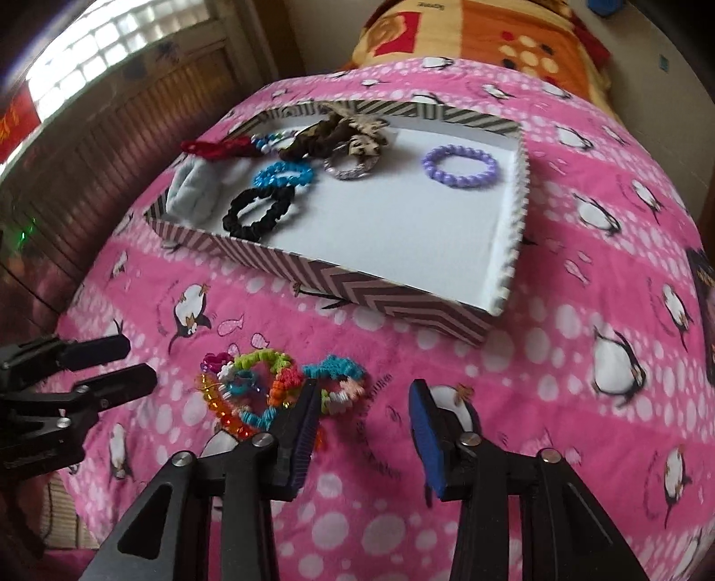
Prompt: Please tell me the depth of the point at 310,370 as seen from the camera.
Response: about 0.139 meters

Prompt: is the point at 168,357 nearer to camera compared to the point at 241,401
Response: no

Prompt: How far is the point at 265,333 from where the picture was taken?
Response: about 0.162 meters

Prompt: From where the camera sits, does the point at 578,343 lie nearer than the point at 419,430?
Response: no

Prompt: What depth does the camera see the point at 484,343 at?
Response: about 0.138 meters

